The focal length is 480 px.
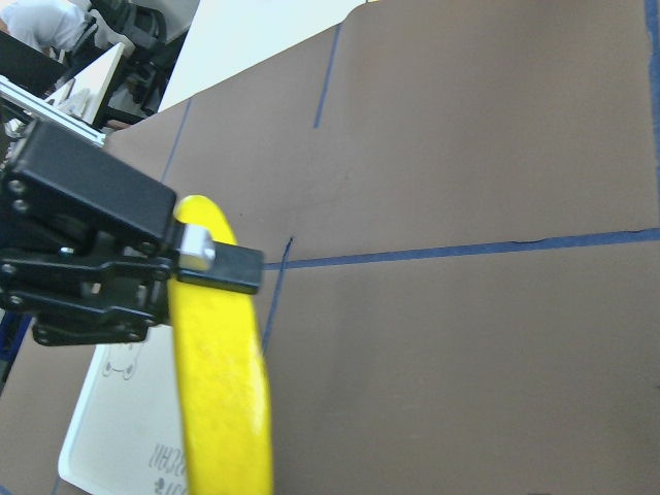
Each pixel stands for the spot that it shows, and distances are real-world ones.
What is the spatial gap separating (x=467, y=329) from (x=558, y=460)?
11.9 cm

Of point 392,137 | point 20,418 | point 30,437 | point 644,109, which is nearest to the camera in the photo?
point 644,109

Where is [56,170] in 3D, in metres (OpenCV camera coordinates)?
(-0.113, -0.031, 0.195)

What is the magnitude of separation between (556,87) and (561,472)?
0.333m

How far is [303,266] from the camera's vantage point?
57.8 centimetres

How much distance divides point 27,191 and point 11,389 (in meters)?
1.042

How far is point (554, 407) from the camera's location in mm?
348

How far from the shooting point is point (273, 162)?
706 millimetres

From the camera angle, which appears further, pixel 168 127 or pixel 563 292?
pixel 168 127

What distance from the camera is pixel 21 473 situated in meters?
0.836

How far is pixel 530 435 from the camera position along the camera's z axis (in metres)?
0.350

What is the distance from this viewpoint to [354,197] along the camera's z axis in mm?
566

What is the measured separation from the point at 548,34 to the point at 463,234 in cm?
22.3

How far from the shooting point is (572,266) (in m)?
0.377

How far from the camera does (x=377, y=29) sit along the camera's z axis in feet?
2.184

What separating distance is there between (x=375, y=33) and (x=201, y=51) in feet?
2.645

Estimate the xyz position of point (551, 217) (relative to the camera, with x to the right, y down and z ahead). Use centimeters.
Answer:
(18.6, -2.4, 40.4)

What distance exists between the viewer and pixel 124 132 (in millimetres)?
1183

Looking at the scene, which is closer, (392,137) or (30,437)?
(392,137)

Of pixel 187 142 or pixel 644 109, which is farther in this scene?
pixel 187 142

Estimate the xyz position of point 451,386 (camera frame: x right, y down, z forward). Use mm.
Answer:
(101, 119, 403)

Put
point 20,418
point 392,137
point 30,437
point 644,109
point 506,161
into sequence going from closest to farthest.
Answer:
1. point 644,109
2. point 506,161
3. point 392,137
4. point 30,437
5. point 20,418

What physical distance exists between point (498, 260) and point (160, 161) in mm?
767
